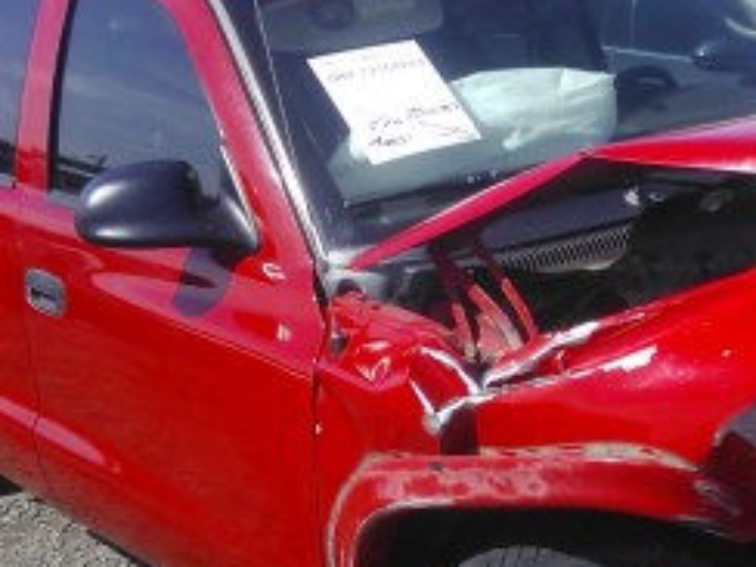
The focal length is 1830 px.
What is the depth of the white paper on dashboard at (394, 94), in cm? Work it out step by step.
Opposite edges: (307, 60), (481, 137)
True size: about 38.8 cm
Size in the image = sqrt((481 - 307)^2 + (137 - 60)^2) = 190 px
Depth = focal length * true size / size in the image = 1830 * 38.8 / 190 = 373.7 cm
